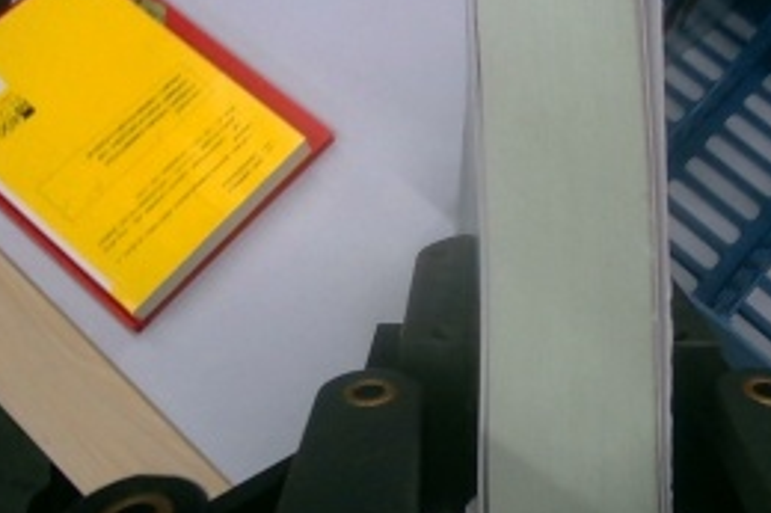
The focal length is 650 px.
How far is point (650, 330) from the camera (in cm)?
7.3
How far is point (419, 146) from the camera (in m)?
0.439
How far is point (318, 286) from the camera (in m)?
0.404
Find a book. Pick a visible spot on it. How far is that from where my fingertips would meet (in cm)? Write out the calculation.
Where the fingertips would meet: pixel (521, 281), depth ≈ 11.2 cm
Book: pixel (123, 134), depth ≈ 40.3 cm
Forward = object depth − fingertip depth = 40.3 − 11.2 = 29.1 cm
Right of the fingertips ≈ -22.7 cm
Down from the fingertips ≈ -7.5 cm
Distance = √(forward² + right² + down²) = √(29.1² + (-22.7)² + (-7.5)²) = 37.7 cm
